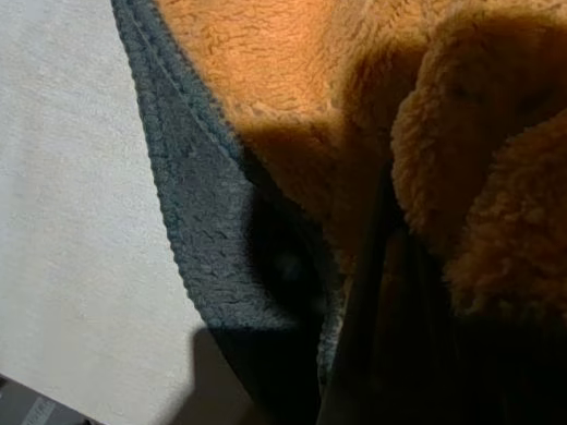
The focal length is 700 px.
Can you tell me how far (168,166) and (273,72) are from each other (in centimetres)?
2.9

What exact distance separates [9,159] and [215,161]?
0.190 feet

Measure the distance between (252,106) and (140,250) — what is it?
0.165 ft

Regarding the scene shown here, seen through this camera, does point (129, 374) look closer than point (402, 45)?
No

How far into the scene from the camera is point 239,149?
0.136 meters

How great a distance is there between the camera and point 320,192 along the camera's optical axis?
0.135m

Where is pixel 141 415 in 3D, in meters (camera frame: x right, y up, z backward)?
(-0.033, -0.048, -0.173)

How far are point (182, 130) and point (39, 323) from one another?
0.215ft

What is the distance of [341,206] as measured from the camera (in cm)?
13.3

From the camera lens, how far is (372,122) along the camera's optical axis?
0.129 meters

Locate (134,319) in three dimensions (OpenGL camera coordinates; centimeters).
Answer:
(-3.4, -2.5, -17.0)

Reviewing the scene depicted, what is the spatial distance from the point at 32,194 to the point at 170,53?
0.056 metres

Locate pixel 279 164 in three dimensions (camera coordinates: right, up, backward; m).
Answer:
(0.000, 0.009, -0.136)

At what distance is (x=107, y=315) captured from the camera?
0.563ft

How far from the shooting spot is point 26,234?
0.566ft

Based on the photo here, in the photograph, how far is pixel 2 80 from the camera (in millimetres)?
168

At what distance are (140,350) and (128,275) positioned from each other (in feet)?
0.059

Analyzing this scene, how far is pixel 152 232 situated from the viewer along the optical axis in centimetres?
16.7

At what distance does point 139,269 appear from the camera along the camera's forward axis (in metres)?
0.168

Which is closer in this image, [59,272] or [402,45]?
[402,45]
